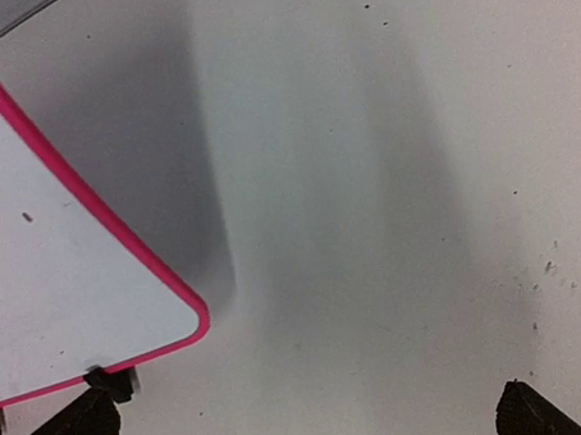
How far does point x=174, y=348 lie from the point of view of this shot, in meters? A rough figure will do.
0.24
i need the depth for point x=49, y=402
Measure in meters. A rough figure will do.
0.28
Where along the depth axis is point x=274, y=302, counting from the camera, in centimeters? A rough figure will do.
25
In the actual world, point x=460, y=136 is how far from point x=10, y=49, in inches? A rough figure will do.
20
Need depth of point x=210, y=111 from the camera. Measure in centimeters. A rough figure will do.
30
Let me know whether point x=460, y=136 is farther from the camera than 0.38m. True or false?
False.
